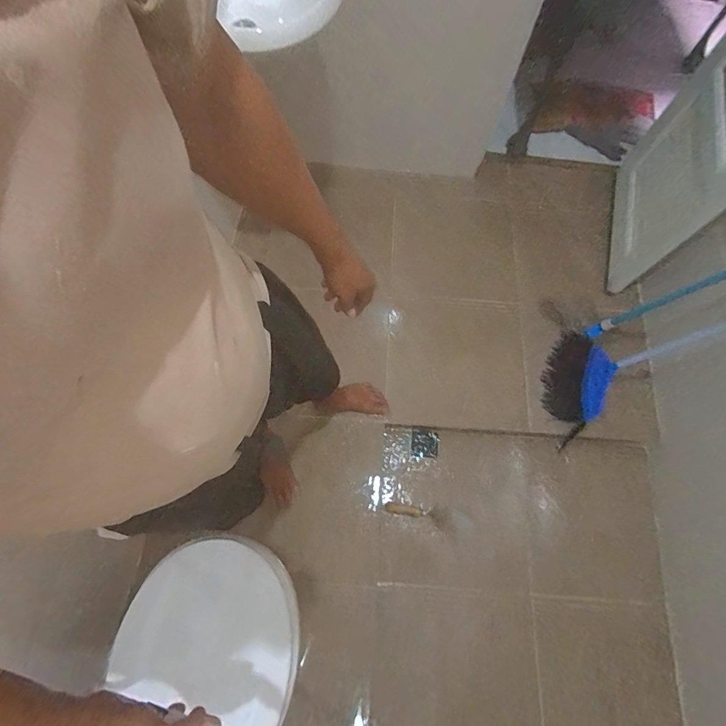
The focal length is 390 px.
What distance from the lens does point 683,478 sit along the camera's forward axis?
130.1cm

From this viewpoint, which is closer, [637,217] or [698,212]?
[698,212]

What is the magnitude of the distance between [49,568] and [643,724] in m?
1.558

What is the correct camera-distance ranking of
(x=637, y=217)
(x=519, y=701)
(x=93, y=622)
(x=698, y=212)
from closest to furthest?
(x=93, y=622), (x=519, y=701), (x=698, y=212), (x=637, y=217)

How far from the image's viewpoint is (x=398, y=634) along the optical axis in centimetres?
114.2

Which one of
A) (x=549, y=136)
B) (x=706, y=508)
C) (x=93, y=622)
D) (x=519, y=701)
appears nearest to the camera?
(x=93, y=622)

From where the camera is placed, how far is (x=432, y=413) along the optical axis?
1435mm

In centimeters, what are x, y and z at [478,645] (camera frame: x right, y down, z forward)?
(33.9, 83.0, 113.4)

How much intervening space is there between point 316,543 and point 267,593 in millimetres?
441

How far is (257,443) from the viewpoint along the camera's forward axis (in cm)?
101.3

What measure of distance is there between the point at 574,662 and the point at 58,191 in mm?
1581

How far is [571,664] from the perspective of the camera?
115.3 centimetres

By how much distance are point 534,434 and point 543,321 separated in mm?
440

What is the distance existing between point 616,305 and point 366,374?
1026mm

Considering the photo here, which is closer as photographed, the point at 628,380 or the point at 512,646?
the point at 512,646

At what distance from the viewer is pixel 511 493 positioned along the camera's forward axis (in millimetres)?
1337

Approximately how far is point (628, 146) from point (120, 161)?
2.394m

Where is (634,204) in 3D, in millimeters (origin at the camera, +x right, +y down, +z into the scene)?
(1122, -654, 1595)

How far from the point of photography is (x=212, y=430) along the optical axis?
0.317 m

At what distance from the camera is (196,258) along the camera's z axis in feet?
0.818

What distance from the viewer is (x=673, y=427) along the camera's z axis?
134.5 centimetres

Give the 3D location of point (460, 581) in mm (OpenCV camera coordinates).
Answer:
(311, 692, 1226)

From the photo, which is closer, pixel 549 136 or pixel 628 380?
pixel 628 380
